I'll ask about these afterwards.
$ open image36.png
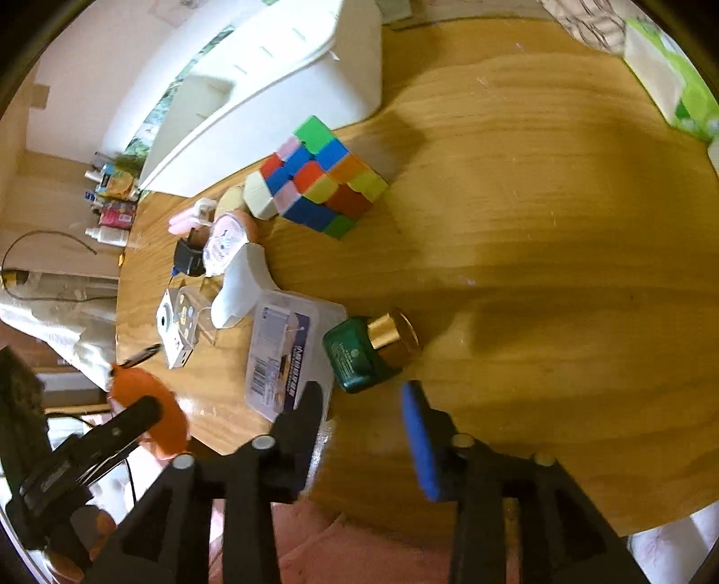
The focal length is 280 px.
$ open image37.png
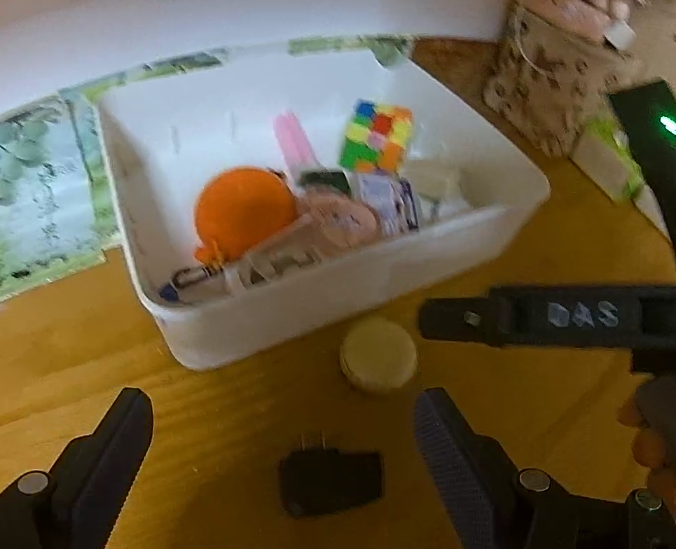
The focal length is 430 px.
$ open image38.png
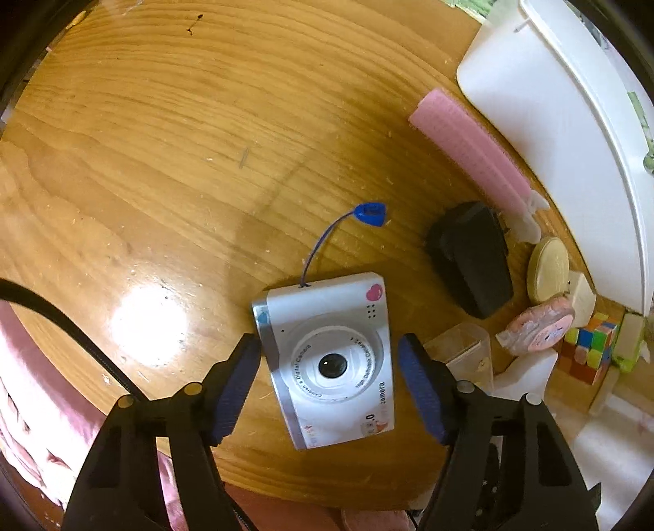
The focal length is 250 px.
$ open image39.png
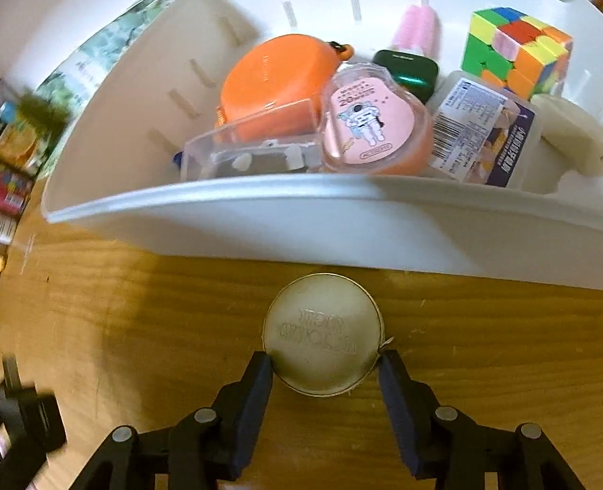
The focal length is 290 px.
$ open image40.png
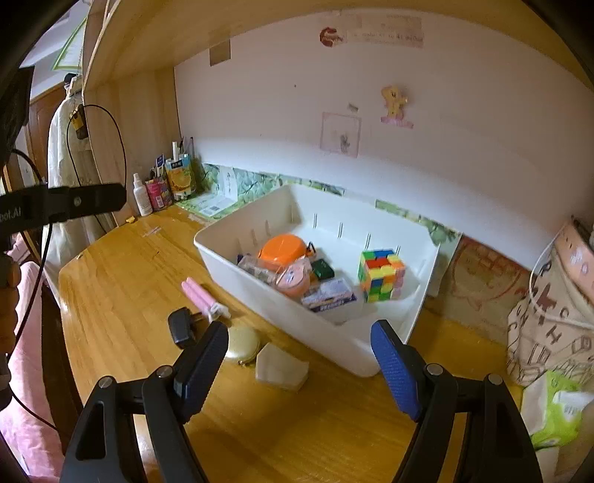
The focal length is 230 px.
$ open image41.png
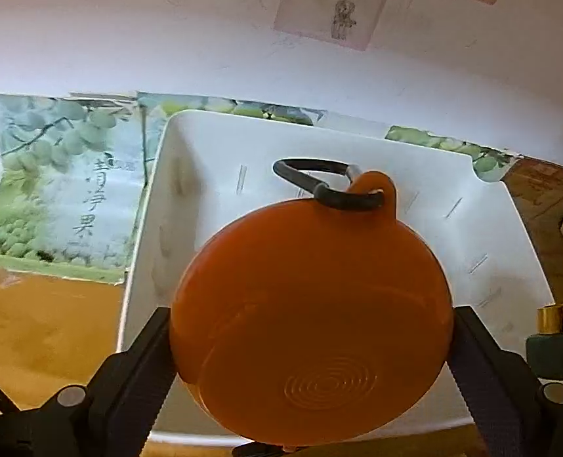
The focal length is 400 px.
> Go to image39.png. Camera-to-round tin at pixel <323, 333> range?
0.116 m
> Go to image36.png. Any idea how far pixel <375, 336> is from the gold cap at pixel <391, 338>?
0.009 m
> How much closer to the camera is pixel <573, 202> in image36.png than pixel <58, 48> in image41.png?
0.123 m
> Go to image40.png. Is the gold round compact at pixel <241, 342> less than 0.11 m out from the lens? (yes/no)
no
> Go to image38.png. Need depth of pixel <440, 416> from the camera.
0.063 m
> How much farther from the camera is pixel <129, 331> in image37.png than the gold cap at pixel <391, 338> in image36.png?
0.130 m
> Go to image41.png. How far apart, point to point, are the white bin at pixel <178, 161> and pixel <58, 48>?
0.142 m
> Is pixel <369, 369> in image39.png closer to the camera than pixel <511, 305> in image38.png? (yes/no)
yes
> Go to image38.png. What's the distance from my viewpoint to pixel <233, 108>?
0.101 m
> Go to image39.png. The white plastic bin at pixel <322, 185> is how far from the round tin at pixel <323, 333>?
0.075 m
